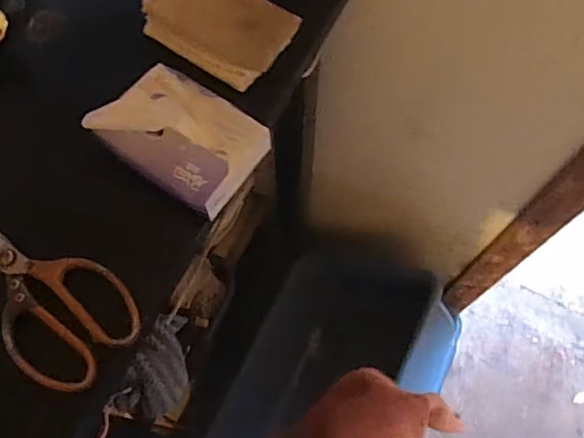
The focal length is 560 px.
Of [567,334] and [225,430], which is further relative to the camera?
[567,334]

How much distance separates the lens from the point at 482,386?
1.410 meters

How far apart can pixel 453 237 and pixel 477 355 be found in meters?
0.457

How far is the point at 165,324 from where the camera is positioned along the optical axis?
0.655 metres

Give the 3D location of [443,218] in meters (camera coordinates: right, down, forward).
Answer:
(0.299, -0.001, 1.122)

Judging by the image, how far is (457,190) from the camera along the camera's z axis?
106.3cm

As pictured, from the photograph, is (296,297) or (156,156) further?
(296,297)

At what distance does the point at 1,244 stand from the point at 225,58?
0.863ft

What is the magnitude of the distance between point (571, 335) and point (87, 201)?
1378 millimetres

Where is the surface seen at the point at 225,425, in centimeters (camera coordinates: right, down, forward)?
(-14.0, 43.7, 118.4)

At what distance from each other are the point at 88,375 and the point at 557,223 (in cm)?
72.0

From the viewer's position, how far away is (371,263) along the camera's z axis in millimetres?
1245

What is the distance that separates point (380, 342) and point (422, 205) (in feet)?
1.111

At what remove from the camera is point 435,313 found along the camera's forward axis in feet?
3.307

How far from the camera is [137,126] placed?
1.593ft

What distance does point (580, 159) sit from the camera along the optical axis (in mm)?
714

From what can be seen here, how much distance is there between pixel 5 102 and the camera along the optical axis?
0.578m

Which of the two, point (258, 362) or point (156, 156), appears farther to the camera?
point (258, 362)

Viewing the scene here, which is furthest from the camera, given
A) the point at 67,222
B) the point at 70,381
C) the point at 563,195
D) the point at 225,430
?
the point at 225,430

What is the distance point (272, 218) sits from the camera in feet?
3.968

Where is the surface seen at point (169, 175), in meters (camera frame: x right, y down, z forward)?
(-0.103, -0.037, 0.467)

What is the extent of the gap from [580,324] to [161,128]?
1488 mm

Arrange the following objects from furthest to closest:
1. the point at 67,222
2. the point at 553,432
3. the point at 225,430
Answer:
the point at 553,432 > the point at 225,430 > the point at 67,222
